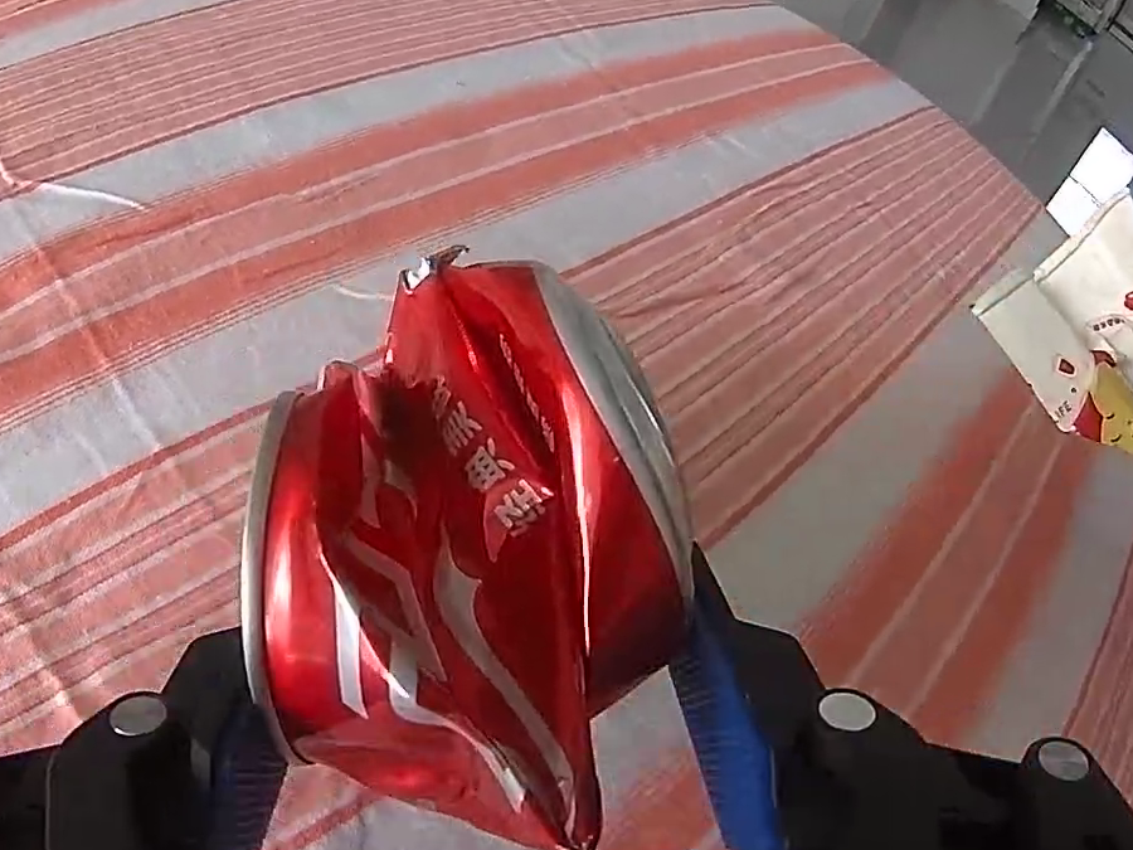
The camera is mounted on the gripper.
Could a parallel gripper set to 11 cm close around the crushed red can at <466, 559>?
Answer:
Yes
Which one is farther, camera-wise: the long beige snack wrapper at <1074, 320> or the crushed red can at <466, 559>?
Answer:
The long beige snack wrapper
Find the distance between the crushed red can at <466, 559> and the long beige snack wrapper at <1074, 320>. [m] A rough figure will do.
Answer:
Roughly 0.20 m
